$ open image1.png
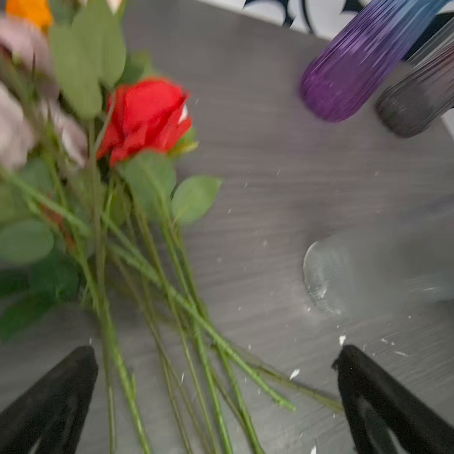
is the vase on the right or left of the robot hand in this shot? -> Right
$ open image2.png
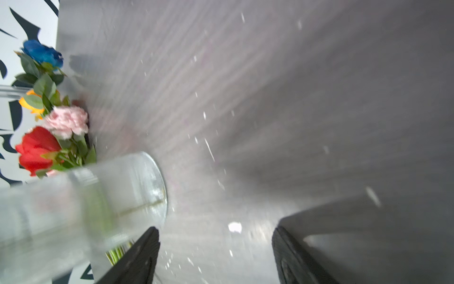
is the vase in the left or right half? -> Left
